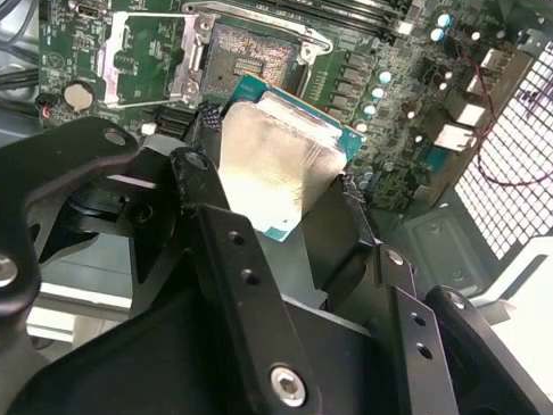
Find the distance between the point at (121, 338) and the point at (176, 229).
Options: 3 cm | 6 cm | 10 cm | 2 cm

3 cm

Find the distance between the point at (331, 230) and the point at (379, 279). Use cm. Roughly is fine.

3 cm.

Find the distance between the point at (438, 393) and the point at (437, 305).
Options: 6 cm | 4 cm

4 cm

